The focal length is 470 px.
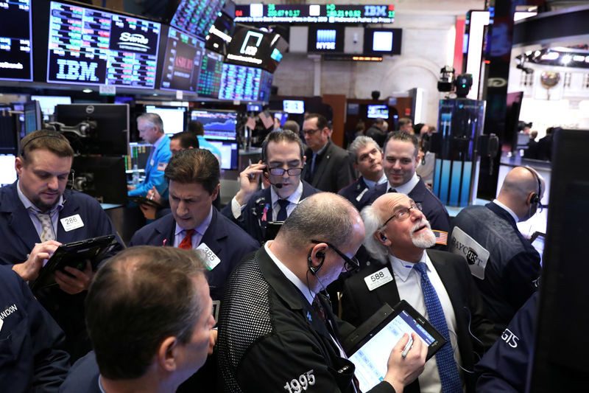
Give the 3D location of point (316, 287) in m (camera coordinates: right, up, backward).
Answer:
(0.07, -0.31, -1.62)

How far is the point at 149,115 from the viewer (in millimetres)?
5578

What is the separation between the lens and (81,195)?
2.82 metres

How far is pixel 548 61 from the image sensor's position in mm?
11953

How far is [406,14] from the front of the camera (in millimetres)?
15555

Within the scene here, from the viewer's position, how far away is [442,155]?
215 inches

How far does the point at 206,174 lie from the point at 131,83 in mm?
4153

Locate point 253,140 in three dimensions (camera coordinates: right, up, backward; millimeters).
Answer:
(-838, 1147, -9617)

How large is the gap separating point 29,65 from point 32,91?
83 centimetres

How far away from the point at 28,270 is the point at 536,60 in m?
12.5

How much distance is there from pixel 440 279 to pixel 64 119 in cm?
366

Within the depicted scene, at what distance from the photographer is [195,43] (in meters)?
7.20

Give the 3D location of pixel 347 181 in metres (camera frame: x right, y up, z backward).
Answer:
(0.55, 0.16, -4.83)

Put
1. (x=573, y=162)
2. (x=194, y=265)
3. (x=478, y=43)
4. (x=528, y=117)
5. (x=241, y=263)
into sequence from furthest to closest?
(x=528, y=117), (x=478, y=43), (x=241, y=263), (x=194, y=265), (x=573, y=162)

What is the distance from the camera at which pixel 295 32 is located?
50.1ft

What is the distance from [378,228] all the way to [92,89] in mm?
4416

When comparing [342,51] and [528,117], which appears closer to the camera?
[342,51]

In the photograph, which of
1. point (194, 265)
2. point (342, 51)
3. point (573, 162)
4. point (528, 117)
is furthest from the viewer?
point (528, 117)

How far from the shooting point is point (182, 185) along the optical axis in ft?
7.26

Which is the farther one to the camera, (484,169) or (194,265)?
(484,169)

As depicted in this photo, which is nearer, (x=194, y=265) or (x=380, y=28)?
(x=194, y=265)

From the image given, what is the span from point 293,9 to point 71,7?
8.62 metres

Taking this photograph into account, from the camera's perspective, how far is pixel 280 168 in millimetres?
2977
